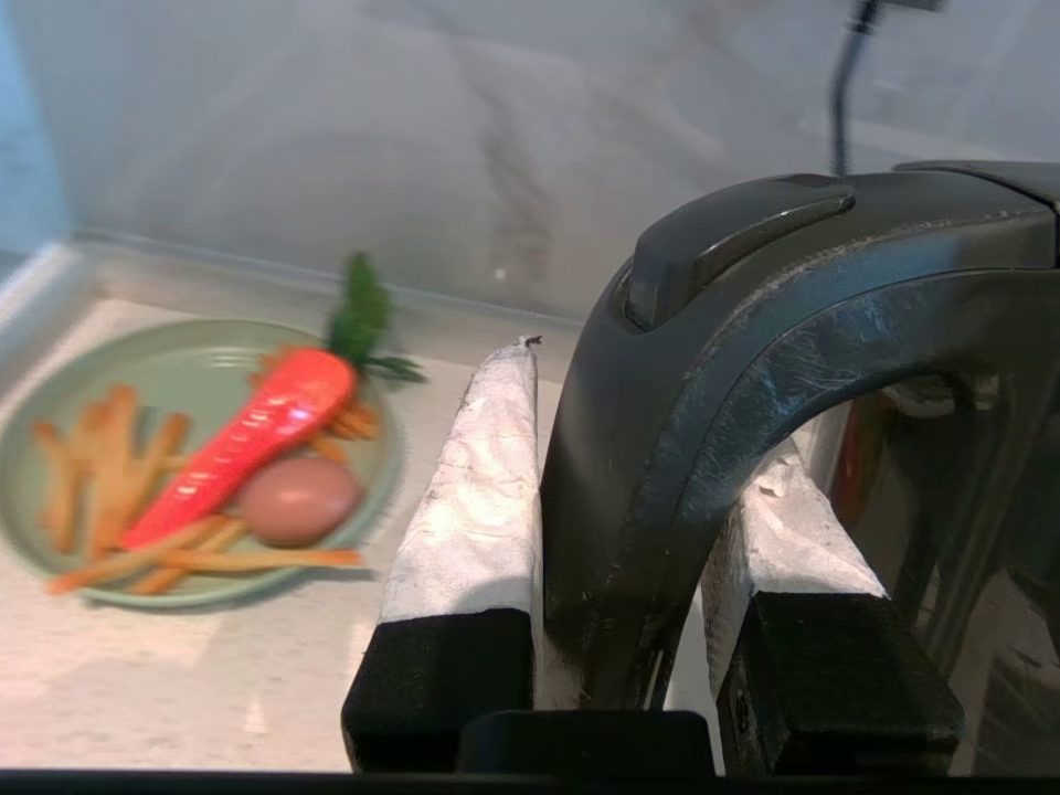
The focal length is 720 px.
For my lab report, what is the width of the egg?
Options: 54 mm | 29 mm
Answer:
54 mm
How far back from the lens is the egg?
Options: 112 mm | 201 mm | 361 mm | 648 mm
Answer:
361 mm
